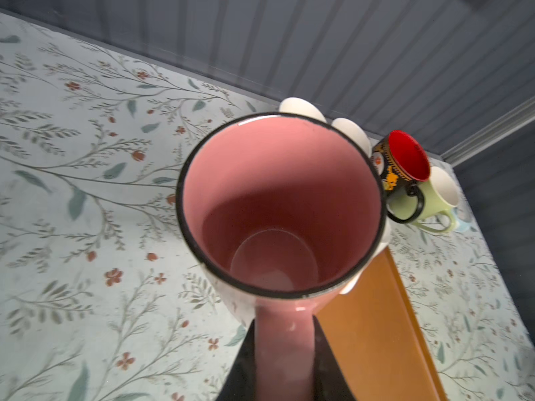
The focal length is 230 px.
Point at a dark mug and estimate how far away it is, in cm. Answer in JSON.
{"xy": [406, 151], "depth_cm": 44.6}
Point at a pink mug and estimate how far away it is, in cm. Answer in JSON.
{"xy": [304, 167], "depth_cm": 13.3}
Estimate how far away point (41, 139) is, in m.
0.268
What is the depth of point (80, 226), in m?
0.250
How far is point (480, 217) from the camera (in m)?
0.666
